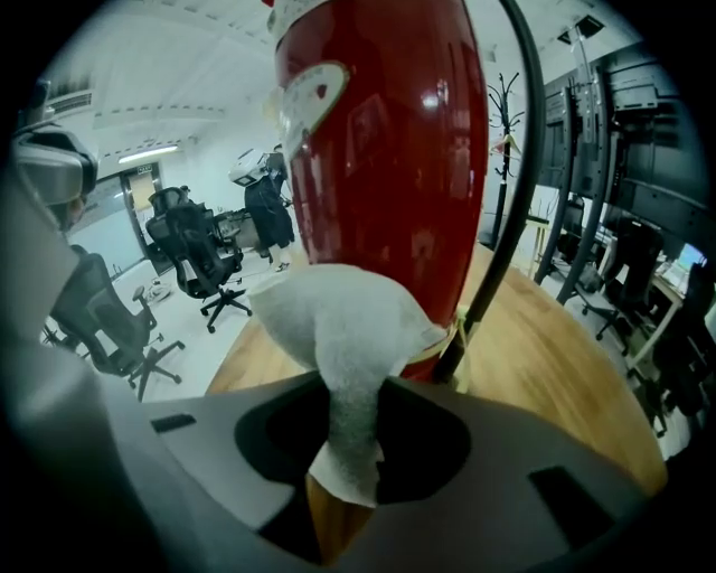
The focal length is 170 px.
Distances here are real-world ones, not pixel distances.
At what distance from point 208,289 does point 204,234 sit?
0.416 m

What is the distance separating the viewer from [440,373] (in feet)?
0.523

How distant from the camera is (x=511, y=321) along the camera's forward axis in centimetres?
20.7

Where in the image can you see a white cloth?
[341, 336]

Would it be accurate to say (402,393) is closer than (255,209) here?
Yes

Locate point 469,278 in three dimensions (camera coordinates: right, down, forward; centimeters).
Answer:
(24.0, -1.2, 32.1)

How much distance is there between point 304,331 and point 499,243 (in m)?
0.148

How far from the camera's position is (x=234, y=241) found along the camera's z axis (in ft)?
4.141

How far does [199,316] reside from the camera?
1413 millimetres

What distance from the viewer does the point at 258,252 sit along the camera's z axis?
2767 mm

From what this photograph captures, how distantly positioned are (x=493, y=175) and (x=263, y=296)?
198.7 cm

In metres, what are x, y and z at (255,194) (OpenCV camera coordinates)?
(-1.006, -0.897, 1.431)

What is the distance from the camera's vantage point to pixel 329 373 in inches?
3.24

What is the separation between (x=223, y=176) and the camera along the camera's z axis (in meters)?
2.529

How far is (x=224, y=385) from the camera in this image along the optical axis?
16.2cm

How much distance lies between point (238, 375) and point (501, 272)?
297 mm

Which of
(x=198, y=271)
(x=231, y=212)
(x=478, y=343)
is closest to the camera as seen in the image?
(x=478, y=343)

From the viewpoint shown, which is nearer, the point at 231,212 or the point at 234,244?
the point at 234,244
